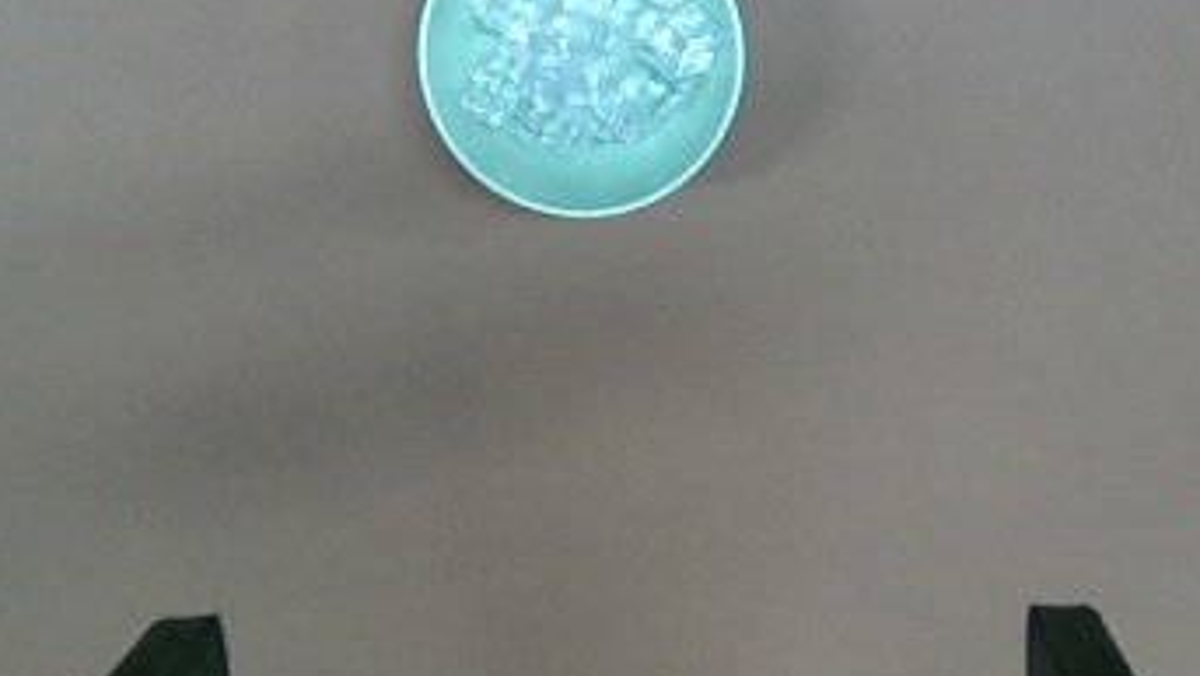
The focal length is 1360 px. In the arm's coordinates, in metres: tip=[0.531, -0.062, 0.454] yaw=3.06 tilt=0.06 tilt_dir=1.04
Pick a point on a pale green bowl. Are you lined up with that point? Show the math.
Pale green bowl: pixel (596, 180)
Where the gripper would land: (706, 120)
Offset right in the picture ≈ -0.048 m
Offset up in the picture ≈ -0.026 m
Picture right, in the arm's axes = (cos(yaw), sin(yaw)) = (cos(3.06), sin(3.06)) = (-0.997, 0.082)
Picture up, in the arm's axes = (-sin(yaw), cos(yaw)) = (-0.082, -0.997)
Move = offset right × picture right + offset up × picture up = -0.048 × (-0.997, 0.082) + (-0.026) × (-0.082, -0.997) = (0.050, 0.022) m
Target = tip + move = (0.531, -0.062) + (0.050, 0.022) = (0.581, -0.040) m
Distance to move = √(0.050² + 0.022²) = 0.055 m
Lined up (within 0.02 m)? 0.055 ≥ 0.02, so no
